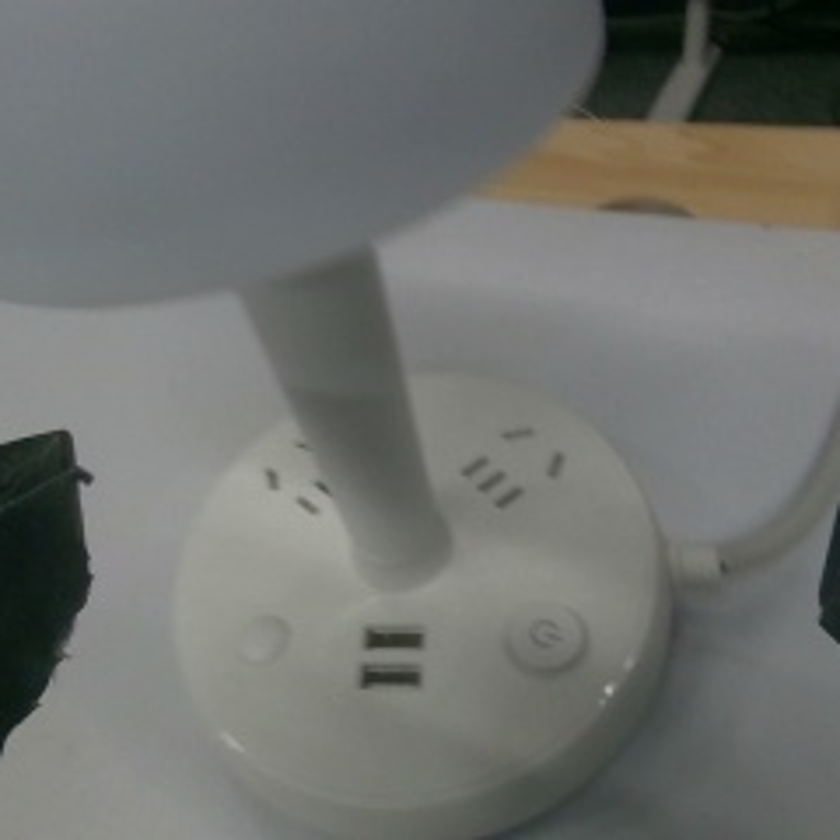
### Quick check: width of the power button at (544, 631), in m?
0.016 meters.

### From the rounded white shade at (176, 120), how far is the power button at (544, 631)?
[A] 0.197 meters [B] 0.128 meters
[B] 0.128 meters

### Let me know the depth of the power button at (544, 631).
[A] 0.158 meters [B] 0.111 meters
[A] 0.158 meters

### How long would a straight line from the plain round button at (267, 638) to the slim stem at (348, 411) be?
[A] 0.632 meters [B] 0.142 meters [C] 0.300 meters [D] 0.067 meters
[D] 0.067 meters

### How far does the slim stem at (348, 411) lie from the point of view of this shot?
[A] 0.274 meters [B] 0.564 meters [C] 1.165 meters [D] 0.133 meters
[D] 0.133 meters

